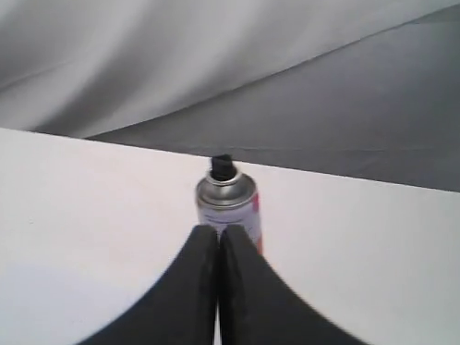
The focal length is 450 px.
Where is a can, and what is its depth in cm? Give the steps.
Location: (229, 210)
Edges: (197, 207), (258, 202)
Apparent span = √((258 − 197)² + (207 − 202)²) = 61 px
Physical span ≈ 5.6 cm
Depth = focal length × physical span ÷ apparent span = 450 × 5.6 ÷ 61 = 41.3 cm
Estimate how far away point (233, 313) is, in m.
0.083
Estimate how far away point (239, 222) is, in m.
0.400
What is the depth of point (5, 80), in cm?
106.2
